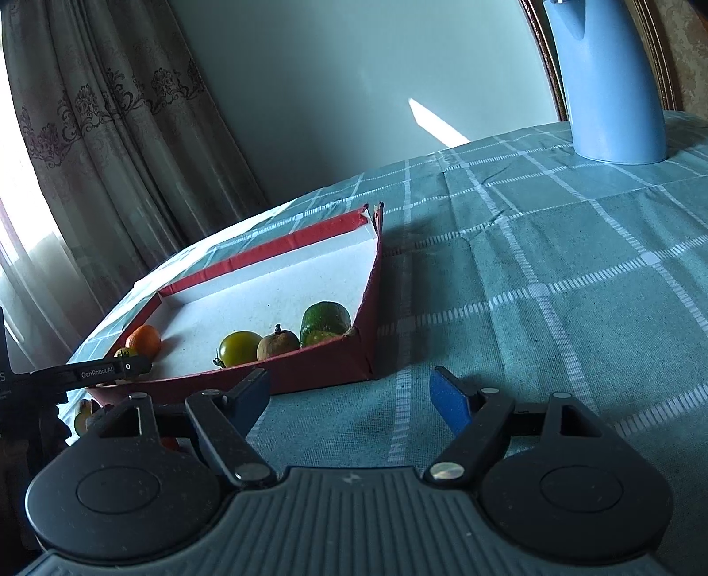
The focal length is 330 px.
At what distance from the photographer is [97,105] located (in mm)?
703

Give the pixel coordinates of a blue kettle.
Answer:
[606,84]

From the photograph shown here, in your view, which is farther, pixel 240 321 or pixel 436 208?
pixel 436 208

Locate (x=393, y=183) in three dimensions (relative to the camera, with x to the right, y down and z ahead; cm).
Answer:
(6.7, -17.2, 48.9)

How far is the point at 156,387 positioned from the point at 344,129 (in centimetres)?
110.9

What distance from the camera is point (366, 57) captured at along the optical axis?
2.894ft

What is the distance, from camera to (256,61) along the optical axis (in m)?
1.012

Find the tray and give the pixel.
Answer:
(323,375)

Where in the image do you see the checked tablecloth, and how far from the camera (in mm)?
(553, 266), 193 mm

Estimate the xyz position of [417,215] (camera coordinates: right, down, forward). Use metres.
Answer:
(0.073, -0.086, 0.346)

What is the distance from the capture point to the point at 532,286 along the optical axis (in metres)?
0.187

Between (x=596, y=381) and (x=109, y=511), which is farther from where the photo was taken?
(x=596, y=381)

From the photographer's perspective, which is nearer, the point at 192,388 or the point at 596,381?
the point at 596,381

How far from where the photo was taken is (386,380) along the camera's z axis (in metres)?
0.177

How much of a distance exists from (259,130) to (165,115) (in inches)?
15.86

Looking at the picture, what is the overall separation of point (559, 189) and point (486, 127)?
76.1 centimetres

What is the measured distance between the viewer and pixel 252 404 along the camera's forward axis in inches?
4.45

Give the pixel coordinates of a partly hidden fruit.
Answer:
(82,417)

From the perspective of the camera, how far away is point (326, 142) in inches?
44.79

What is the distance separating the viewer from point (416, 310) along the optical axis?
0.711 feet

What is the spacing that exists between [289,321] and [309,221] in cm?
25.1
